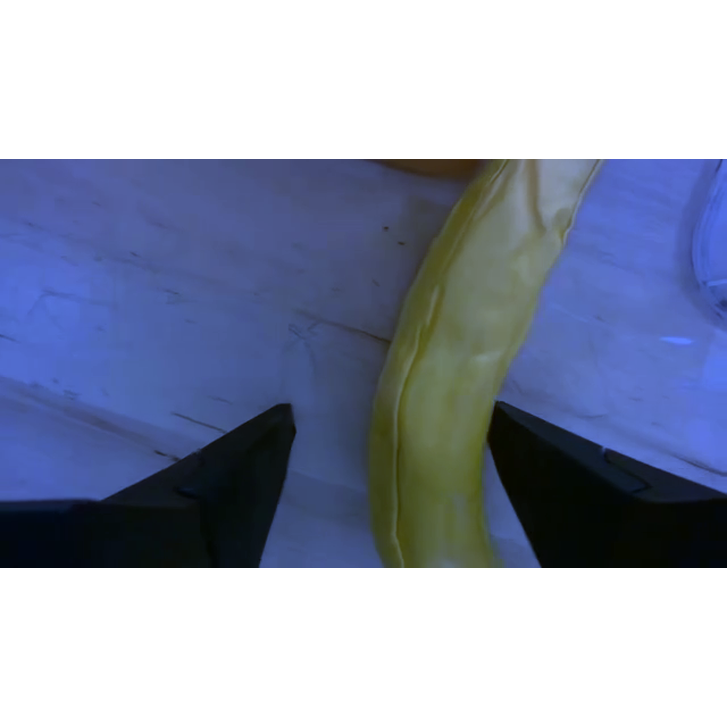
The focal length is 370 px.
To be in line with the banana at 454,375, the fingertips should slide 1.1 centimetres right.
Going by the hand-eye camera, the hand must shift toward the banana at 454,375 up.
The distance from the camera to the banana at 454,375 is 8.5 centimetres.
